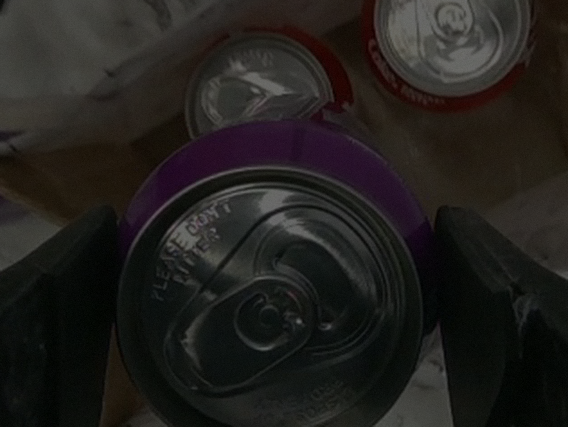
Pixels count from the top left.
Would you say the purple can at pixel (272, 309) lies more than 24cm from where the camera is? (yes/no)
no
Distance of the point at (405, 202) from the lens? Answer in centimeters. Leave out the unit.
13.1
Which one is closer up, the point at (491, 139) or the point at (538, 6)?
point at (538, 6)
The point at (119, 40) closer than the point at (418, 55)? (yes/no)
no
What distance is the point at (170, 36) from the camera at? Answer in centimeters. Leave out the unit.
22.8
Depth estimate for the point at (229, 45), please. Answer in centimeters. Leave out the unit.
25.3
